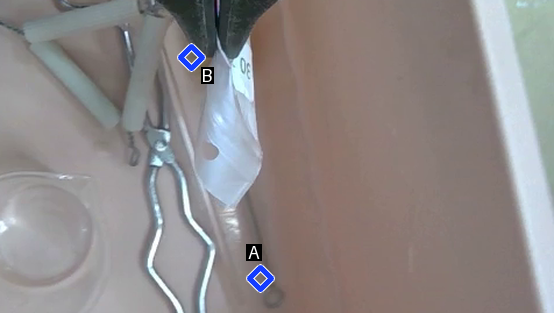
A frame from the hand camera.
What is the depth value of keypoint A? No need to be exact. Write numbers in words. twenty-six centimetres
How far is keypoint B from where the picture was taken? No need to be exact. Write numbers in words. twenty-five centimetres
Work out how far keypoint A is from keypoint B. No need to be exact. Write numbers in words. twelve centimetres
